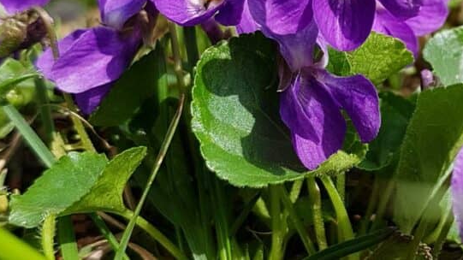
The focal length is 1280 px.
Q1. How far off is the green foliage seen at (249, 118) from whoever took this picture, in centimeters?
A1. 11.4 centimeters

